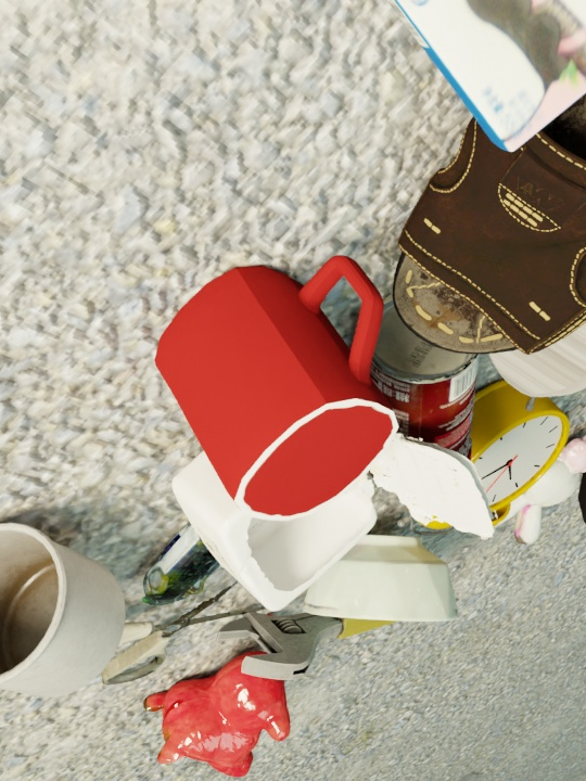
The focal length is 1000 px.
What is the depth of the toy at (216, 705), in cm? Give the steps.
Edges: (157, 756), (286, 697)
Physical span ≈ 11.2 cm
Span in pixels = √((286 - 157)² + (756 - 697)²) = 142 px
Distance from the camera = focal length · physical span / span in pixels = 1000 · 11.2 / 142 = 78.9 cm
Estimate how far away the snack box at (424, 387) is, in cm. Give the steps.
Edges: (387, 303), (468, 455)
Physical span ≈ 10.5 cm
Span in pixels = √((468 - 387)² + (455 - 303)²) = 172 px
Distance from the camera = focal length · physical span / span in pixels = 1000 · 10.5 / 172 = 61.0 cm
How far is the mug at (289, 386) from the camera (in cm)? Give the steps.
Edges: (274, 268), (274, 516)
Physical span ≈ 12.3 cm
Span in pixels = 516 - 268 = 248 px
Distance from the camera = focal length · physical span / span in pixels = 1000 · 12.3 / 248 = 49.6 cm
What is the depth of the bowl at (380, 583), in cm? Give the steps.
Edges: (305, 593), (455, 602)
Physical span ≈ 11.4 cm
Span in pixels = √((455 - 305)² + (602 - 593)²) = 150 px
Distance from the camera = focal length · physical span / span in pixels = 1000 · 11.4 / 150 = 76.0 cm
